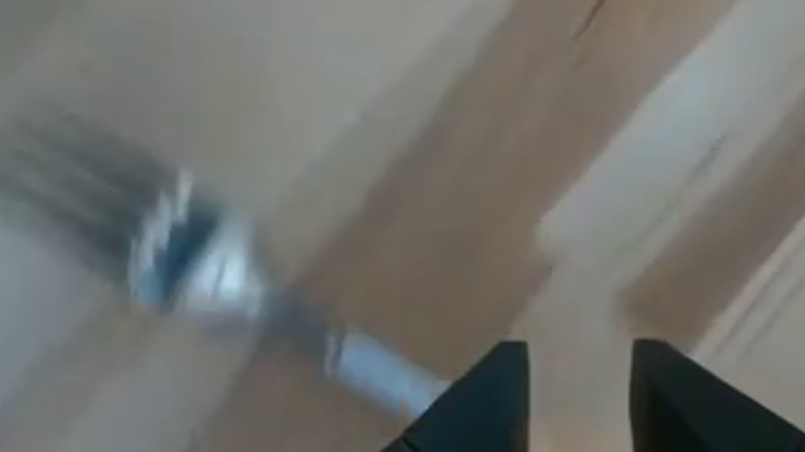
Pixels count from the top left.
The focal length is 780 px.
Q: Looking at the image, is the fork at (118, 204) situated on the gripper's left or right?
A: left
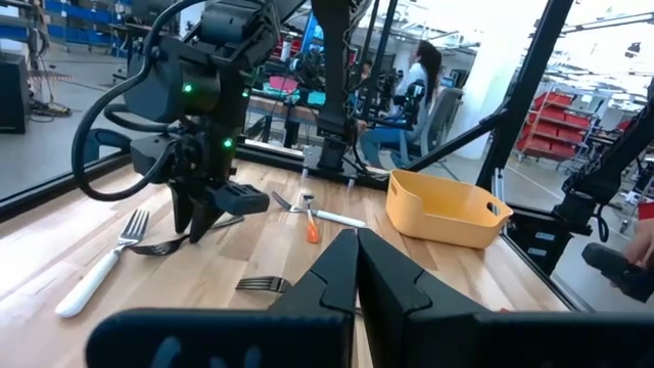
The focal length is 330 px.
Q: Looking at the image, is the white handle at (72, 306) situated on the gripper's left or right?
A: left
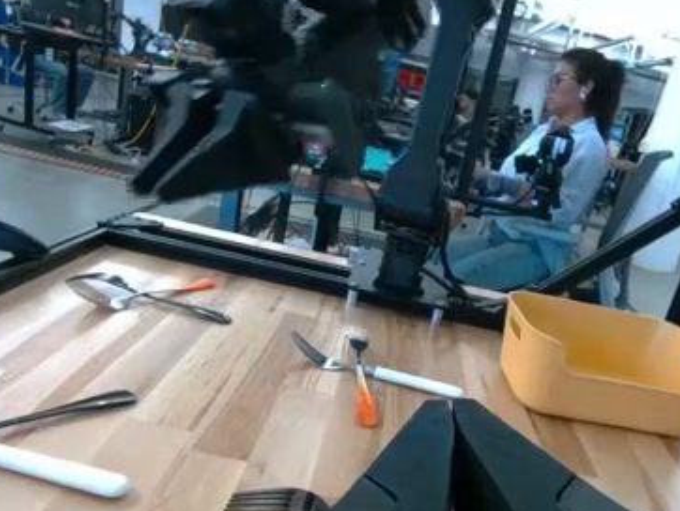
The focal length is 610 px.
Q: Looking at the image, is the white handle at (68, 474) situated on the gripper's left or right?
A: left
